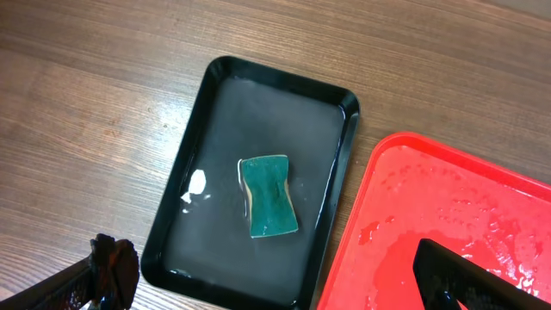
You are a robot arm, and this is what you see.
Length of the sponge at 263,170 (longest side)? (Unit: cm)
8.9 centimetres
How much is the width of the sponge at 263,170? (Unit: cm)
4.8 centimetres
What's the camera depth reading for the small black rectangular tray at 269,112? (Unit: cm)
36.0 centimetres
